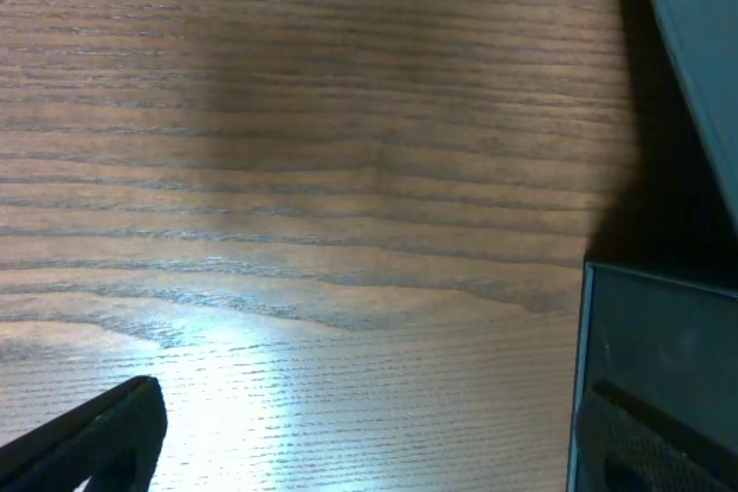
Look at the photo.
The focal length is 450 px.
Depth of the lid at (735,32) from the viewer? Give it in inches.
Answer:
6.7
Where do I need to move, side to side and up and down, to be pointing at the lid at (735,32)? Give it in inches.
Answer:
right: 5.5 / up: 2.7
